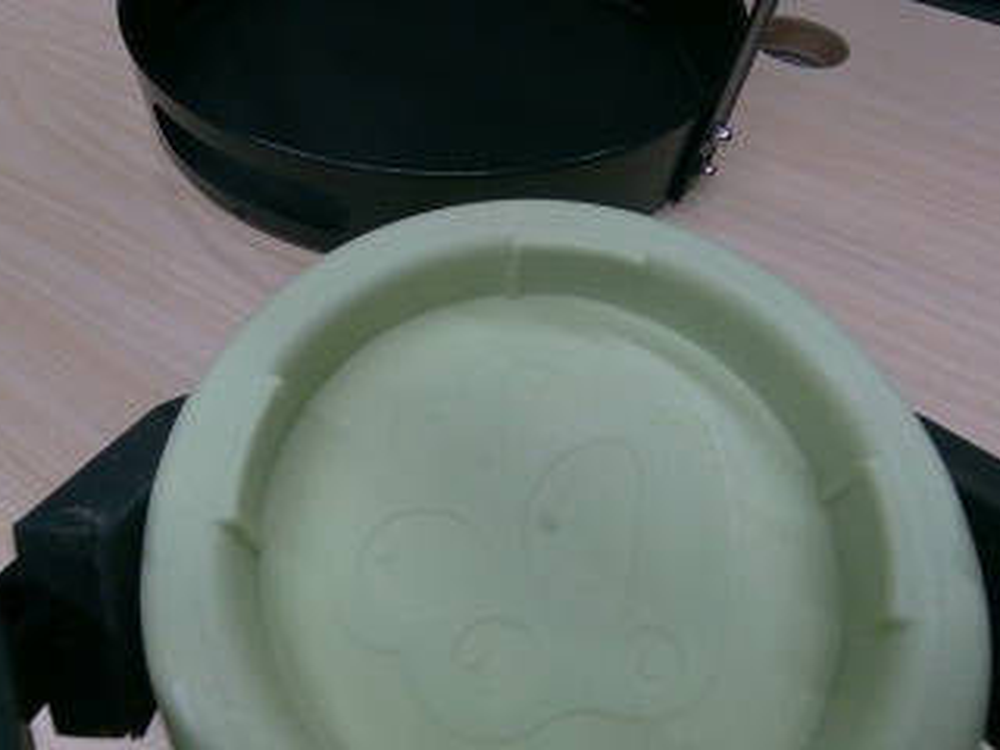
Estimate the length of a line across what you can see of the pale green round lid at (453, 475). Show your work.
True span ~ 8.1 cm
Edges: (160, 475), (945, 475)
Apparent span = 945 - 160 = 785 px
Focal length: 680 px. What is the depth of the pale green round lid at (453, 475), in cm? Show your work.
Depth = focal length * true span / apparent span = 680 * 8.1 / 785 = 7.0 cm
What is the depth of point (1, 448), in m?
0.191
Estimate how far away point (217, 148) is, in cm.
22.2
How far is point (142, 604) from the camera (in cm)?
6.4
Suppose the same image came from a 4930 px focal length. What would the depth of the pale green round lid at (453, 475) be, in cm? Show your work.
Depth = focal length * true span / apparent span = 4930 * 8.1 / 785 = 50.9 cm
